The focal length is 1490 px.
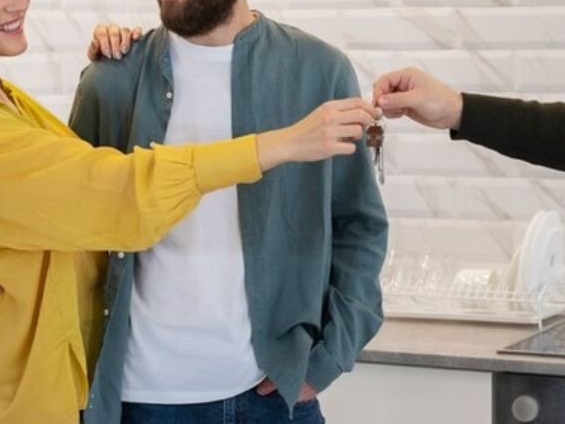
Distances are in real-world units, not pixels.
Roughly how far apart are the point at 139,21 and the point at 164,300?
68.4 inches

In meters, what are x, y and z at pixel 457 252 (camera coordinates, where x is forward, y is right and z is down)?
(3.66, 0.43, 0.10)

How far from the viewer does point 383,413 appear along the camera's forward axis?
3176 millimetres

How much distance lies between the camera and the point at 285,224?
7.88 feet

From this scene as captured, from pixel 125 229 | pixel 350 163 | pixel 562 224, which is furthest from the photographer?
pixel 562 224

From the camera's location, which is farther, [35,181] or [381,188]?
[381,188]

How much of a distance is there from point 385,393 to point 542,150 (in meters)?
0.84

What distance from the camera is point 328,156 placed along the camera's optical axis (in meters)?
2.12

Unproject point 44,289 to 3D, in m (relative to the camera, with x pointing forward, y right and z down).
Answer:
(2.25, -0.35, 0.12)

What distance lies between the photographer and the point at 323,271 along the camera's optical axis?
2.43 metres

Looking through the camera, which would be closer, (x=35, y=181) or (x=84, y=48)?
(x=35, y=181)

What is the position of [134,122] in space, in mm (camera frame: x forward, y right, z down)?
(2415, -238, -144)

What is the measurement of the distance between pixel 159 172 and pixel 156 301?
0.30 m

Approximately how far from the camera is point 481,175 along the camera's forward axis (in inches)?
142

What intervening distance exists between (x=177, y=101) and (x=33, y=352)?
47 cm

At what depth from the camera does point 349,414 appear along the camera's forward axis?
3.21 m

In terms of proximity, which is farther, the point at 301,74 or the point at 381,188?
the point at 381,188

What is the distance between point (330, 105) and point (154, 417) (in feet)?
1.90

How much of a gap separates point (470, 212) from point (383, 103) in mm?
1176

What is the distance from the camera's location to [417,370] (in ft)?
10.3

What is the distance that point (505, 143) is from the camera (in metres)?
2.52

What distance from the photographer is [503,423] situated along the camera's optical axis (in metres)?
3.07

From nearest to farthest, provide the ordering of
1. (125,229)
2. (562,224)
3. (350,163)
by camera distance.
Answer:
(125,229)
(350,163)
(562,224)
